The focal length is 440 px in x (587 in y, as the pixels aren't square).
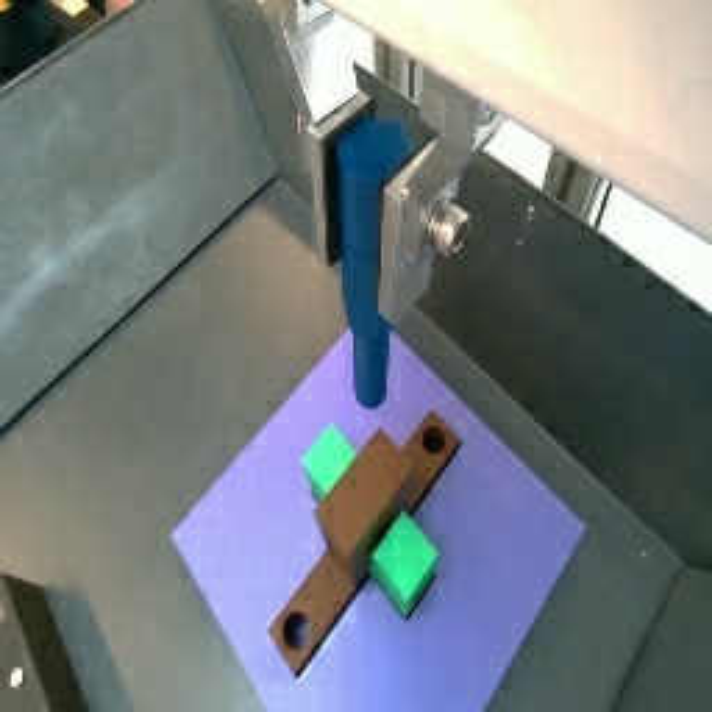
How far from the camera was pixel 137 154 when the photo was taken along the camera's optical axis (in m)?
0.507

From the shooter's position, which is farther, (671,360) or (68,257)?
(68,257)

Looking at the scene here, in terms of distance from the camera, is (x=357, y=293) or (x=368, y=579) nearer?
(x=357, y=293)

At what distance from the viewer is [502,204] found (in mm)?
362

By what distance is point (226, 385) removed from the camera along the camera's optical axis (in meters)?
0.462

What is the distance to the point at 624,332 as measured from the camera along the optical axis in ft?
1.066

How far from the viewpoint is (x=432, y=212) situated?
0.371ft

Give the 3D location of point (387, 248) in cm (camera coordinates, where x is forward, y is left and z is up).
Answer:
(12.6, -1.2, 2.3)

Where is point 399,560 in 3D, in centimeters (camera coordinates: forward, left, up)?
(27.4, -3.2, -9.7)

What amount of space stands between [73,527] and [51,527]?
23mm

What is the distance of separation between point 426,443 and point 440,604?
0.097 m

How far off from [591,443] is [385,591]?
0.692 feet

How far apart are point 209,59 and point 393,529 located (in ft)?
1.600

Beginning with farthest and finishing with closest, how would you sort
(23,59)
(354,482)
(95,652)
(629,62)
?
(23,59) > (95,652) > (354,482) > (629,62)

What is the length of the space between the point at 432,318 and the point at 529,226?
141 mm

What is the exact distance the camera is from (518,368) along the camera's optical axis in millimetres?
409

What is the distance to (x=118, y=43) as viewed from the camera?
1.623 ft

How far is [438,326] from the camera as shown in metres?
0.469

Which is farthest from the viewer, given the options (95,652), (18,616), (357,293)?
(95,652)

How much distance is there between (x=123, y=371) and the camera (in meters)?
0.481

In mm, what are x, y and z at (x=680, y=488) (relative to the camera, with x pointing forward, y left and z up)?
(336, -259, -78)

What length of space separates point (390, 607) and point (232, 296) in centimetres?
31.9

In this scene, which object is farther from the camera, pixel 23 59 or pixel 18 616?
pixel 23 59
